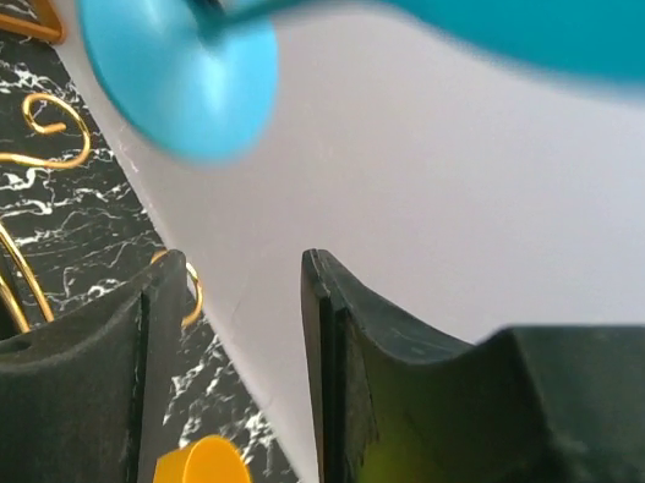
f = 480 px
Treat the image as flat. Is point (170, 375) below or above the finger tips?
In the image, point (170, 375) is below the finger tips.
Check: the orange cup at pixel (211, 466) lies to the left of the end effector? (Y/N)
Y.
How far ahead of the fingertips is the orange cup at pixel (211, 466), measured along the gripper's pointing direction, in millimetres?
I'd say 6mm.
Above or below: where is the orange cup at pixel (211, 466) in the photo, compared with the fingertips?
In the photo, the orange cup at pixel (211, 466) is below the fingertips.
